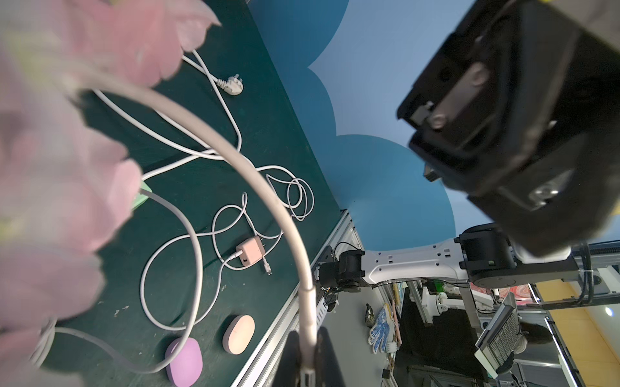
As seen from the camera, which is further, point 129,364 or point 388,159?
point 388,159

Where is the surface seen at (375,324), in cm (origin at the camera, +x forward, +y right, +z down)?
(76.8, 24.7, 37.8)

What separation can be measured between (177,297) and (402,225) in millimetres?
670

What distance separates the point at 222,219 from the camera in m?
0.41

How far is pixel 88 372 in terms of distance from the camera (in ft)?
0.78

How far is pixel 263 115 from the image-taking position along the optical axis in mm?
556

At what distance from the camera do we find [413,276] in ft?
1.44

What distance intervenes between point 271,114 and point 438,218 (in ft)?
1.92

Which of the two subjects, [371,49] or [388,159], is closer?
[371,49]

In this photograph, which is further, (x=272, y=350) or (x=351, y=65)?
(x=351, y=65)

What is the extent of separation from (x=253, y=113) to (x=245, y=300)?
39.9 cm

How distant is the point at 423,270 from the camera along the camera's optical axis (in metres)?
0.42

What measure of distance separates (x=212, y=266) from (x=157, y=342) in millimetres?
118

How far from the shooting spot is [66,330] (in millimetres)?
231

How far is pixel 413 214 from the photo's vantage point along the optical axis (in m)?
0.71

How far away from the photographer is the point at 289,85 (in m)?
0.68

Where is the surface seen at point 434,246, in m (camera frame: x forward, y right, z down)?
(0.430, 0.254, 0.067)
